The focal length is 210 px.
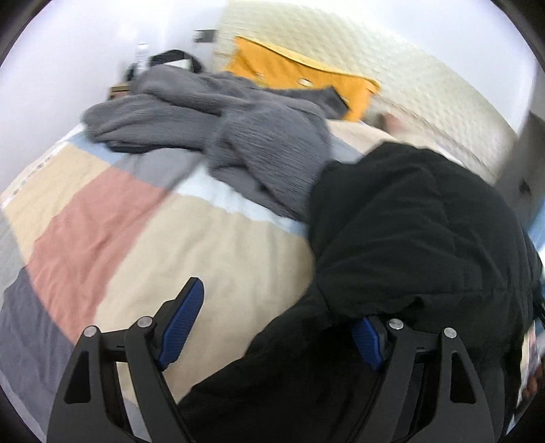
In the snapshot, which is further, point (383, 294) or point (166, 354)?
point (383, 294)

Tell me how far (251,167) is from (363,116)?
78.5 cm

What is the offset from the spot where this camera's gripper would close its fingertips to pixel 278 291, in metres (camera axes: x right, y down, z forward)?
(0.009, 0.030, 0.066)

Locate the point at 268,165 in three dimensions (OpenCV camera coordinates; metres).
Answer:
(-0.002, -0.077, 0.264)

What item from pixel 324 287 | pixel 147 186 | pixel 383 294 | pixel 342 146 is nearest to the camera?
pixel 383 294

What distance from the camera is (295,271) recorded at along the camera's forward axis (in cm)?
21.7

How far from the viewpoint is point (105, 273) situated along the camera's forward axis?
16.1 cm

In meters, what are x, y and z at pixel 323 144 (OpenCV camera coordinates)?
(0.090, -0.135, 0.328)

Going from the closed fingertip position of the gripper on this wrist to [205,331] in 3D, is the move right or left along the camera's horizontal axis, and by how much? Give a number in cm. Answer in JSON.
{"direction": "left", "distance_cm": 5.4}

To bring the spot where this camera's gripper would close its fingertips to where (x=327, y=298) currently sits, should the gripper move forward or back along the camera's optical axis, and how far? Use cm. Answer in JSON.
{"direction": "back", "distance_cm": 2.6}

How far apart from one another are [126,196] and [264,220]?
0.195 metres

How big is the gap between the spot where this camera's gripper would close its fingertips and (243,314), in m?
0.066

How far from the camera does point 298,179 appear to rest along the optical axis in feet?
0.882

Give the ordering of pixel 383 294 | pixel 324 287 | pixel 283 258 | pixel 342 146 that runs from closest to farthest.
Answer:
1. pixel 383 294
2. pixel 324 287
3. pixel 283 258
4. pixel 342 146

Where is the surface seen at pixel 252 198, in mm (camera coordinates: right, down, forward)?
(-23, -34, 273)

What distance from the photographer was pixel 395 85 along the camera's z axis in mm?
641

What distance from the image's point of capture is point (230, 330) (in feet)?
0.525

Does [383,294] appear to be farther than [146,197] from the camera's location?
No

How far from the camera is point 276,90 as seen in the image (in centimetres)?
57.1

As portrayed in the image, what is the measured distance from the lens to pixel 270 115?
0.947 ft

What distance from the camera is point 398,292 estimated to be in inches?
3.44

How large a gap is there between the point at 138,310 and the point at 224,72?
26.26 inches

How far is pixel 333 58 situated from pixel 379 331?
0.983m

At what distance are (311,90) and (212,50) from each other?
24.03 inches

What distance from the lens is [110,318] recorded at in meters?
0.134

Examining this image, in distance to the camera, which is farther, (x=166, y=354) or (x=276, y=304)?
(x=276, y=304)

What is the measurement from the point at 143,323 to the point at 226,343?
104mm
